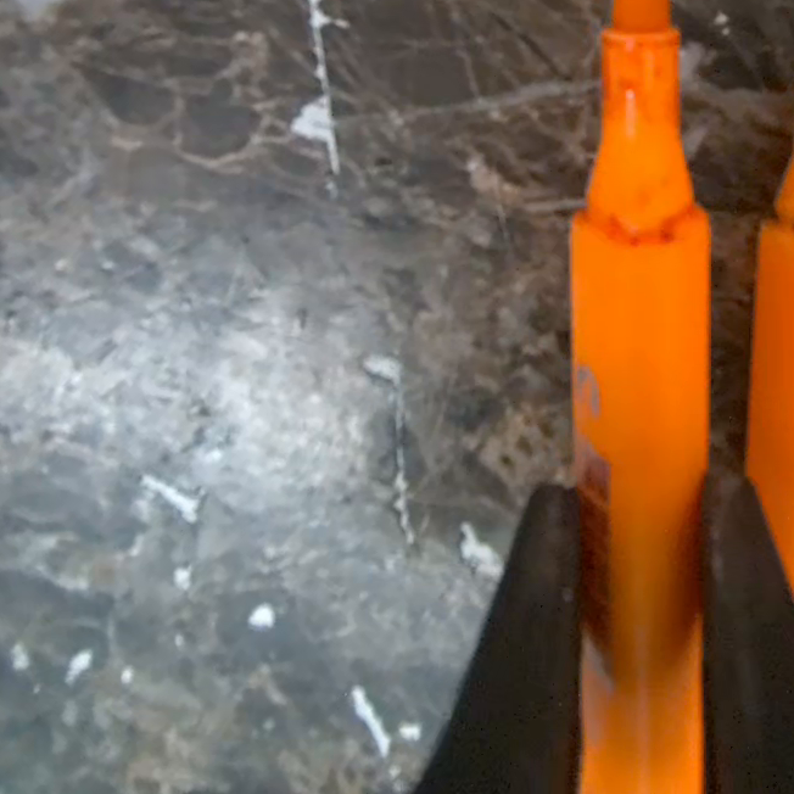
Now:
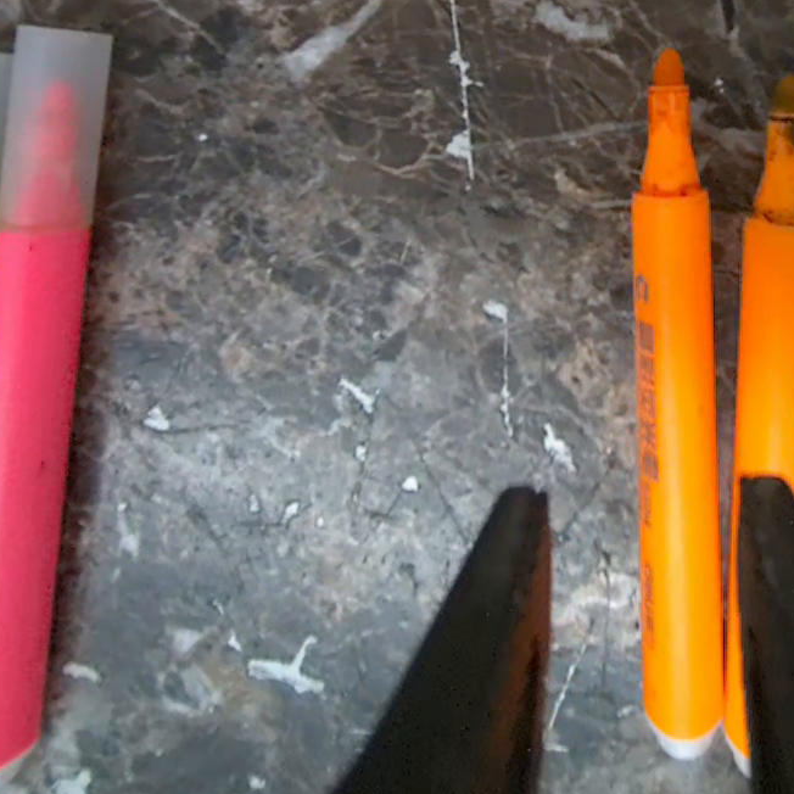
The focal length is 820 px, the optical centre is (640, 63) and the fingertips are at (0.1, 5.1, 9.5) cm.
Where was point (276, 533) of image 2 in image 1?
[58, 696]
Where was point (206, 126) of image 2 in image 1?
out of view
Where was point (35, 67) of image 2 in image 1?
out of view
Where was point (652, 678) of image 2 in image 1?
out of view
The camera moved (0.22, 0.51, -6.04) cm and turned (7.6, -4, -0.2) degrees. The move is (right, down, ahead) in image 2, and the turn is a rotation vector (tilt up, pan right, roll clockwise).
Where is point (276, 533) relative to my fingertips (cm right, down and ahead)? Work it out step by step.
Same point in image 1: (58, 696)
Lens distortion: small
Without the rotation = (58, 696) rotated by (-7.6, 4, 0.2) degrees = (75, 850)
Disparity in y = 850 - 533 = 317 px
Pixels from centre = 850 - 63 = 787 px
Depth = (focal length * move down - pixels from centre * move ahead) / disparity = (820 * 0.51 - 787 * (-6.04)) / 317 = (418.2 - (-4753.48)) / 317 = 5171.68 / 317 = 16.3 cm
Right of the camera: about -7.3 cm
Down from the camera: about 8.7 cm
From the fingertips = (right, down, depth) - fingertips = (-7.3, 8.7, 16.3) - (0.1, 5.1, 9.5) = (-7.4, 3.6, 6.8) cm
Between the fingers? no
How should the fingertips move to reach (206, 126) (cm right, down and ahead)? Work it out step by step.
Same point in image 1: out of view, so can't triangulate
Depth: about 16.5 cm
Right of the camera = (x - centre x) * depth / focal length = (206 - 640) * 16.5 / 820 = -8.7 cm
Down from the camera = (y - centre y) * depth / focal length = (126 - 63) * 16.5 / 820 = 1.3 cm
From the fingertips = (right, down, depth) - fingertips = (-8.7, 1.3, 16.5) - (0.1, 5.1, 9.5) = (-8.8, -3.8, 7.0) cm
Between the fingers? no
